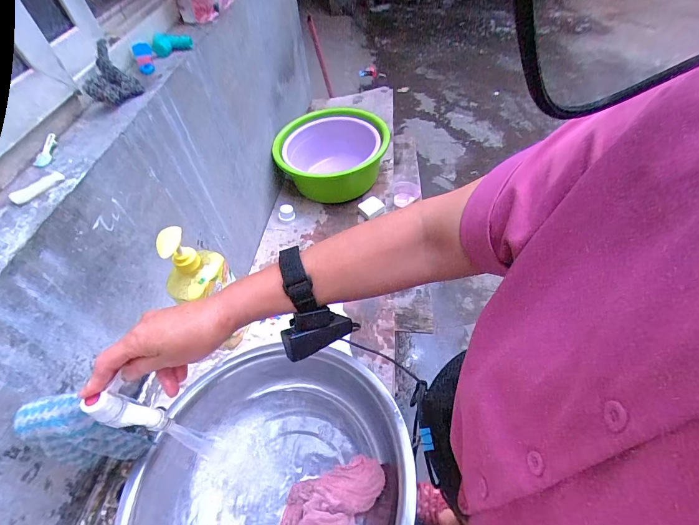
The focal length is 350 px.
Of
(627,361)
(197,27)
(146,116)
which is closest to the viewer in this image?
(627,361)

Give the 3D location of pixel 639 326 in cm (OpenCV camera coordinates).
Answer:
(14.7, 3.2, 17.9)

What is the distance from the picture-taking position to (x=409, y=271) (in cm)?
34.5

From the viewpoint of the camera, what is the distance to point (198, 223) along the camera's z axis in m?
0.80

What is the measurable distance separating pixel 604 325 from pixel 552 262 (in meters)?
0.05

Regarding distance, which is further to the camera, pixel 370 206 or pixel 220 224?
pixel 370 206

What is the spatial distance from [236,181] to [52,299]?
2.062 feet

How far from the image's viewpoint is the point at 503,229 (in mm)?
272

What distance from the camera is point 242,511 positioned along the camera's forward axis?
1.629 ft

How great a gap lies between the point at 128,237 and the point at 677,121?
0.67m

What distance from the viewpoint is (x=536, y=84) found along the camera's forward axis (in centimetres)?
13.5

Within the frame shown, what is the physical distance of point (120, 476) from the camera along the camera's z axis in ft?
1.73

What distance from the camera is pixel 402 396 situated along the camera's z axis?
53.34 inches

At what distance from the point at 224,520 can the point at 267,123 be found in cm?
113.0

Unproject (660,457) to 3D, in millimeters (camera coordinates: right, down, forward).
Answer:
(139, 87, 157)

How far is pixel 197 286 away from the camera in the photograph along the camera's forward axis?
0.53 meters

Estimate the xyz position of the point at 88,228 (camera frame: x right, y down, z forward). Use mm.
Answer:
(-374, -49, 505)

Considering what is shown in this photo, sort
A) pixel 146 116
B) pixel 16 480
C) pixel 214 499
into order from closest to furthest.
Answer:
pixel 16 480
pixel 214 499
pixel 146 116

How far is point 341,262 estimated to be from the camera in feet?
1.12

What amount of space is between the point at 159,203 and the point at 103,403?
41.4cm

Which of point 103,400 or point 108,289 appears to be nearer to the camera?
point 103,400

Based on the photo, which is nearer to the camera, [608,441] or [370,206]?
[608,441]

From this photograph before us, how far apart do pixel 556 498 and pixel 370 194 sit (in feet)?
3.96
